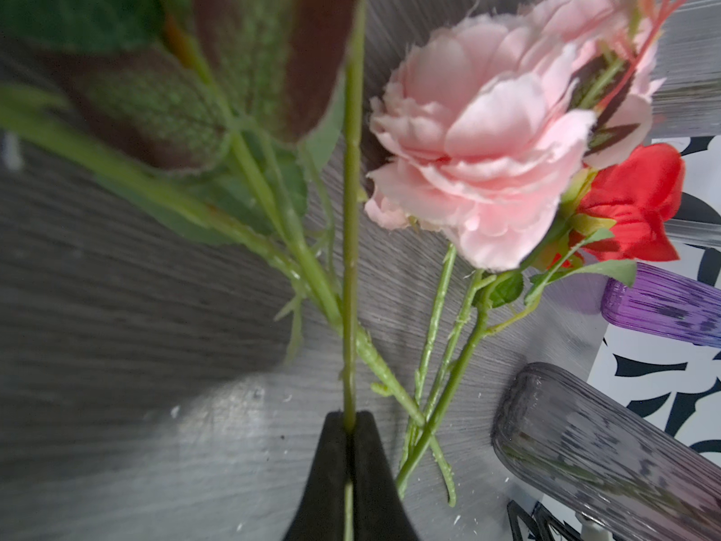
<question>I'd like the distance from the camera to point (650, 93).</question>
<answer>129 millimetres</answer>
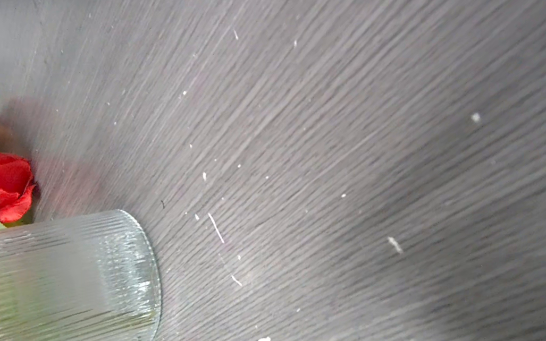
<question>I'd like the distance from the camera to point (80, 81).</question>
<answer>272 millimetres</answer>
